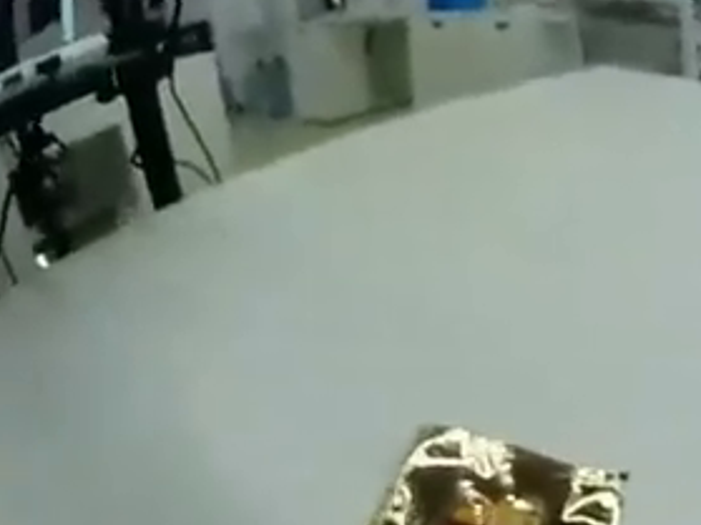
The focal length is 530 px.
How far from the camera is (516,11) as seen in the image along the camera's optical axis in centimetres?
233.4

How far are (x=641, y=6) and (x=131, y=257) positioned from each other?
163.7 cm

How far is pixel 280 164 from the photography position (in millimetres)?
426

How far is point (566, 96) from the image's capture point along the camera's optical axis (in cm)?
54.9

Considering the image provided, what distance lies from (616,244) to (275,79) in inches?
156.43

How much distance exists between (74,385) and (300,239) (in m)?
0.14

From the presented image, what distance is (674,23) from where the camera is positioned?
1274 millimetres

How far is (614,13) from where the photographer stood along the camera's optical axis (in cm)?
144.3

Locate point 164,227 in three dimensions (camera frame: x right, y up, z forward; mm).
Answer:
(-127, 26, 349)

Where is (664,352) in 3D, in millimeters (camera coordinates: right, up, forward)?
(113, -31, 168)

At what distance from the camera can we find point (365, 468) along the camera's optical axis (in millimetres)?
149

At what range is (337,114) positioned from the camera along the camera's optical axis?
3513 mm

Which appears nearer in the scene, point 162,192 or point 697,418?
point 697,418

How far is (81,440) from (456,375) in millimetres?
144

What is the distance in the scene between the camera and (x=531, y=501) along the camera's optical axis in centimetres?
12.5

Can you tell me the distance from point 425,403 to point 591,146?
301mm

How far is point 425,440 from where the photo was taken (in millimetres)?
151

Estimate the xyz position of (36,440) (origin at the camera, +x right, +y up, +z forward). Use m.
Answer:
(-0.131, -0.065, 0.181)

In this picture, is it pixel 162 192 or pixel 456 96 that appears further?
pixel 456 96

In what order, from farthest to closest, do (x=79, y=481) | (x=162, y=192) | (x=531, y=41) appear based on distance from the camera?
(x=531, y=41) > (x=162, y=192) > (x=79, y=481)

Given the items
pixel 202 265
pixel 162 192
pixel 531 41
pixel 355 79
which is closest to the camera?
pixel 202 265

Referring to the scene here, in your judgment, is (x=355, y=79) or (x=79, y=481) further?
(x=355, y=79)

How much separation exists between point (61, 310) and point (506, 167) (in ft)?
0.98
